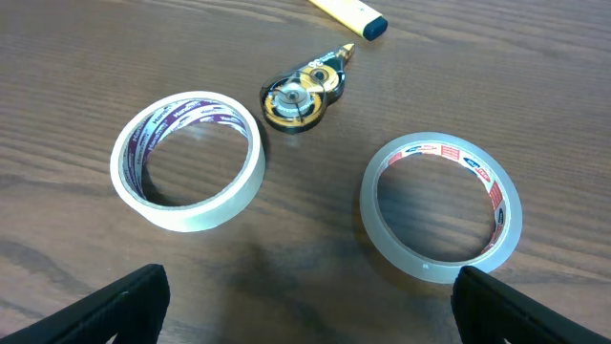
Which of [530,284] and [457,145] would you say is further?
[457,145]

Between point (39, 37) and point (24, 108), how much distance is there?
84mm

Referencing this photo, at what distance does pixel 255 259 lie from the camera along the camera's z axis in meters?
0.18

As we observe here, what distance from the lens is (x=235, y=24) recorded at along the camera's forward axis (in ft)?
0.91

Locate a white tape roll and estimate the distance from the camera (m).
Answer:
[205, 212], 0.171 m

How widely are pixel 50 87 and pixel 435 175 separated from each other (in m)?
0.30

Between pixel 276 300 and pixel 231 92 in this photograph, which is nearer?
pixel 276 300

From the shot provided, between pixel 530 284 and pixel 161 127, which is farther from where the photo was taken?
pixel 161 127

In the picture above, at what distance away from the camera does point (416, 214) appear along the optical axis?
19.0 cm

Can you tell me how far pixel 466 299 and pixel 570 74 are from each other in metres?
0.25

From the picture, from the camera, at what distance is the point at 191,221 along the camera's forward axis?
6.88 inches

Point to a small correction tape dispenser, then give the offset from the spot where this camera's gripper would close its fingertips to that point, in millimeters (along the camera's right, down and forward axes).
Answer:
(304, 96), offset (-2, -88, 125)

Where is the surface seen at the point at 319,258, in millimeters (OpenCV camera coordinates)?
(7, 49, 178)

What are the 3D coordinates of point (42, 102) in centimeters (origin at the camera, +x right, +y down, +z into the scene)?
(-20.5, -5.4, 23.7)

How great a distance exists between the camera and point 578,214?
18.8cm

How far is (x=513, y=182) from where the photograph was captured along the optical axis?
0.20m

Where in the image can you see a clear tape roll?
(420, 257)

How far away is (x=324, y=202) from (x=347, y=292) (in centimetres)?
5.5

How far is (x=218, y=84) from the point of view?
243mm

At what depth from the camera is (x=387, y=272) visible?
0.17m
